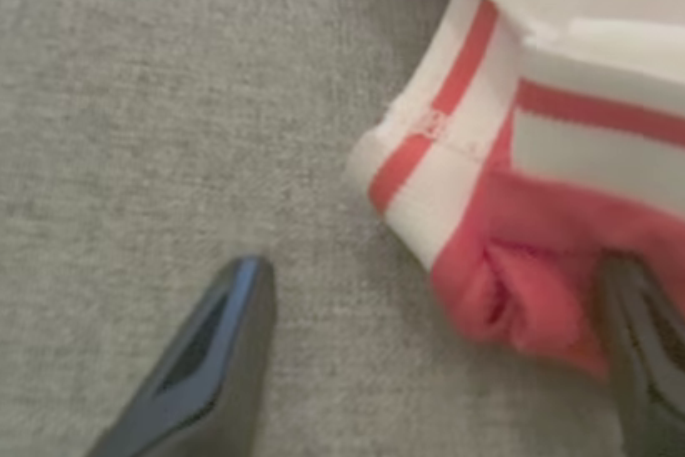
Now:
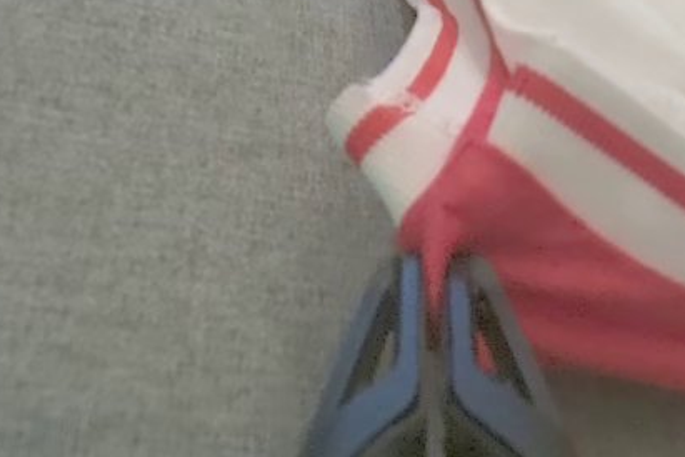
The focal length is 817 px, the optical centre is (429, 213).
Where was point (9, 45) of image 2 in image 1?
out of view
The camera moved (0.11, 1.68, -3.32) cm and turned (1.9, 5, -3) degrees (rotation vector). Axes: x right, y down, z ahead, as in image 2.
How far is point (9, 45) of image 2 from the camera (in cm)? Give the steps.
Same point in image 1: out of view, so can't triangulate
Depth by eye ≈ 13.1 cm
